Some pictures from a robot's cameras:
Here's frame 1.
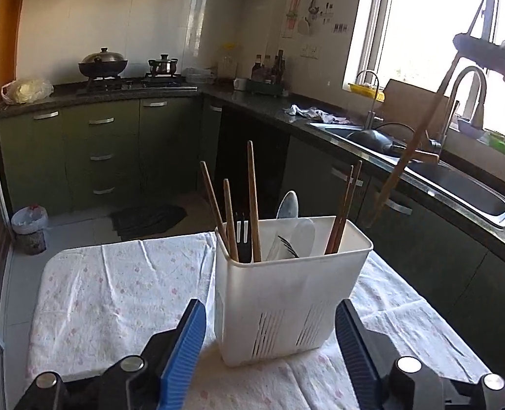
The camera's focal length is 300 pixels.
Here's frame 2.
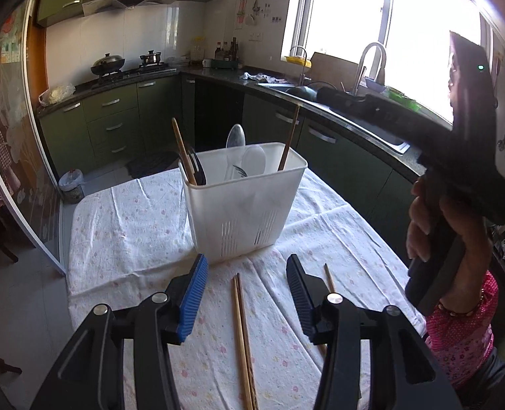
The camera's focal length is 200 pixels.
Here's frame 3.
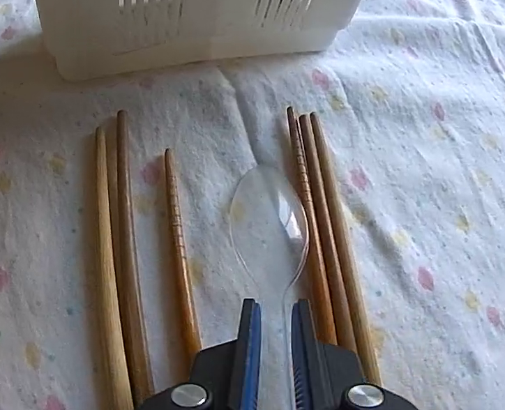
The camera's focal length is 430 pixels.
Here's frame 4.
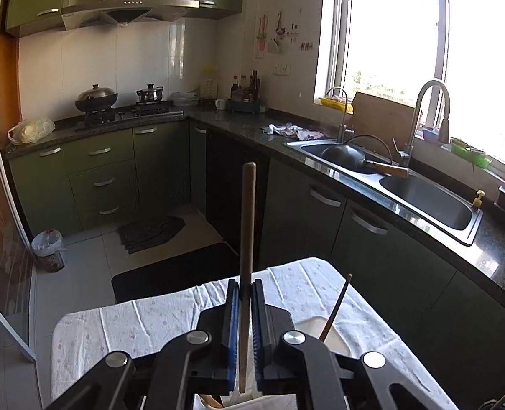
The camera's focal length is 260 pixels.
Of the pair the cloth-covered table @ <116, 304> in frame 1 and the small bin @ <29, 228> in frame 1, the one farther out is the small bin.
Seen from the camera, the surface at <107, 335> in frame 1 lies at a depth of 31 centimeters.
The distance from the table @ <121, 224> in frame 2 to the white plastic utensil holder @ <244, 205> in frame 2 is 25 centimeters.
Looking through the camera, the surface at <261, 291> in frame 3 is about 15 centimeters away.
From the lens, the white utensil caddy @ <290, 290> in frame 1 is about 26 centimeters away.
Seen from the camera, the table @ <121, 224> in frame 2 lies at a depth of 32 centimeters.
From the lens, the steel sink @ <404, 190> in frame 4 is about 93 centimeters away.
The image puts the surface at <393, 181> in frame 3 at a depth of 18 centimeters.
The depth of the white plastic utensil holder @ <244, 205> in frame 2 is 23 centimeters.
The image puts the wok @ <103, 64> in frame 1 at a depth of 152 centimeters.
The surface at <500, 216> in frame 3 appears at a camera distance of 18 centimeters.
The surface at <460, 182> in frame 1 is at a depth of 96 centimeters.
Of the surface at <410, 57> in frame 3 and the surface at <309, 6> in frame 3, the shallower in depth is the surface at <309, 6> in frame 3.
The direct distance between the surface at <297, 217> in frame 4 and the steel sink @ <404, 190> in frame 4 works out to 47 centimeters.
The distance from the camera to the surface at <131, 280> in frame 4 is 134 centimeters.
